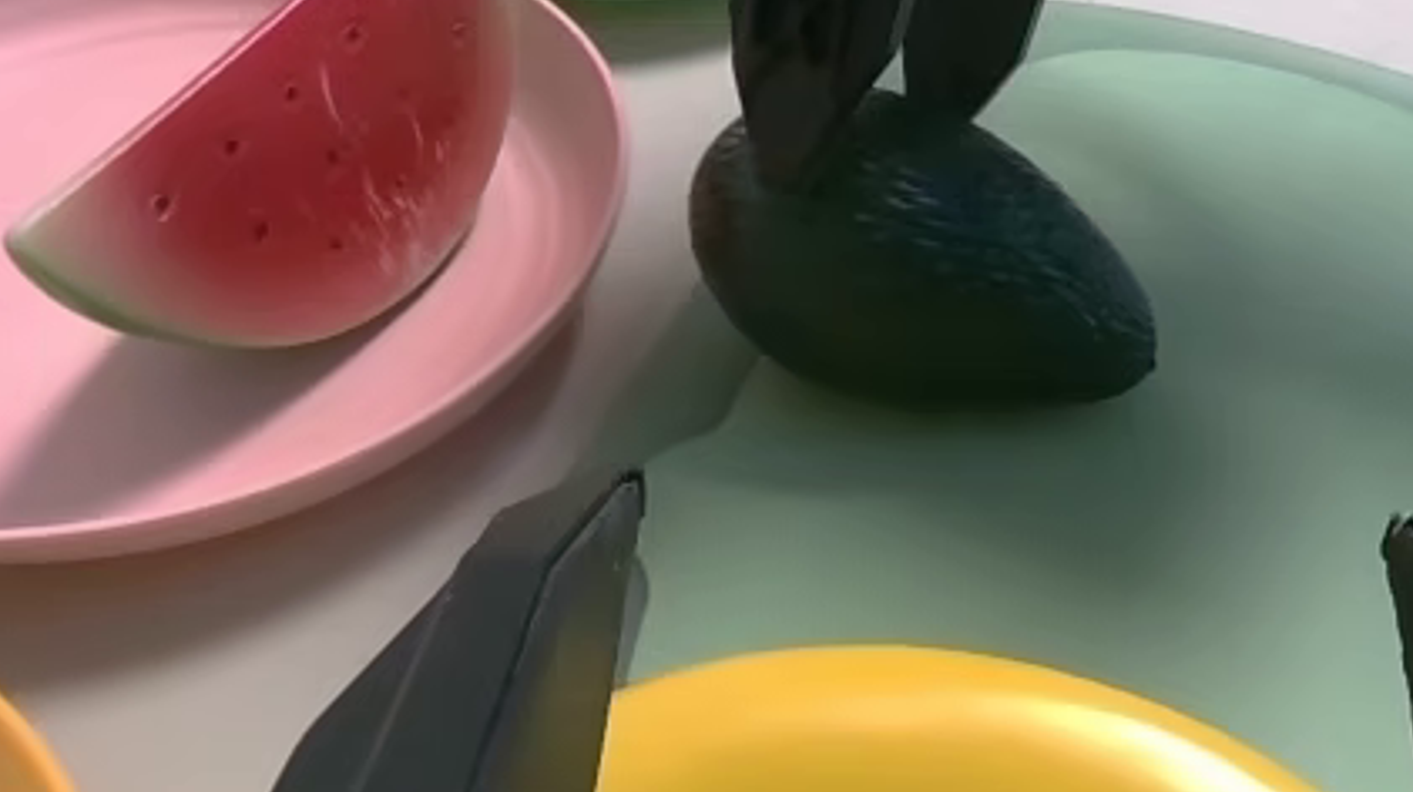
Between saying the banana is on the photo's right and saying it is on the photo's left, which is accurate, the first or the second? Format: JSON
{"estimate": "the first"}
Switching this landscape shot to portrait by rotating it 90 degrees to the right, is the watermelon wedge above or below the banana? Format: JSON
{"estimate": "above"}
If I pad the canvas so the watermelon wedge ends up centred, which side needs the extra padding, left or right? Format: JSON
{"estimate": "left"}
